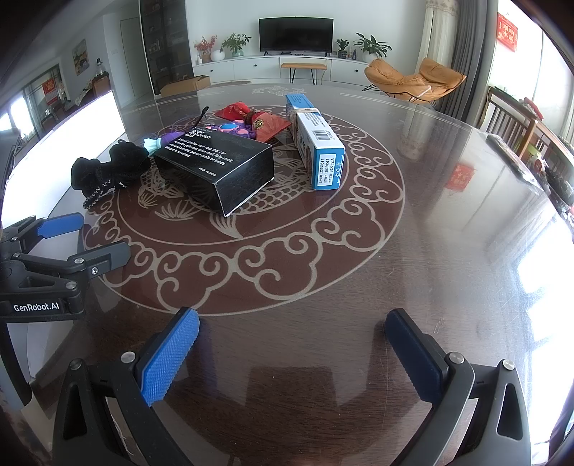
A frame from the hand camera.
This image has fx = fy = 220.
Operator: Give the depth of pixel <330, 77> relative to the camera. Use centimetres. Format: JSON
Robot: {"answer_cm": 200.6}
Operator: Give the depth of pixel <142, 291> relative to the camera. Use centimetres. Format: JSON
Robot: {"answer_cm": 12.1}
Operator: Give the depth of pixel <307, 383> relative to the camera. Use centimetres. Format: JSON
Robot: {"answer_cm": 9.4}
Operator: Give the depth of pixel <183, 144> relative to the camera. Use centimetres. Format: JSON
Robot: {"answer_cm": 16.6}
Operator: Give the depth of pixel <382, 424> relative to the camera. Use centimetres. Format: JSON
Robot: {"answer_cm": 7.8}
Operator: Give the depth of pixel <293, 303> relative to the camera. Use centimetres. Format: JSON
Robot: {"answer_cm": 12.0}
